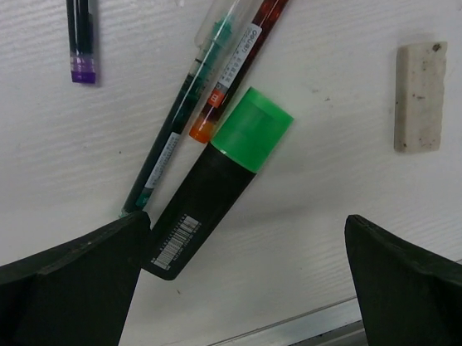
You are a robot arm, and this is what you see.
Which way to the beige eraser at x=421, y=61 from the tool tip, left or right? right
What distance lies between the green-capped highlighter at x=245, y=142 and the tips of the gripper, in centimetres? about 3.5 centimetres
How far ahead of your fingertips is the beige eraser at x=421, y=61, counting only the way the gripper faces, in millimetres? about 61 millimetres
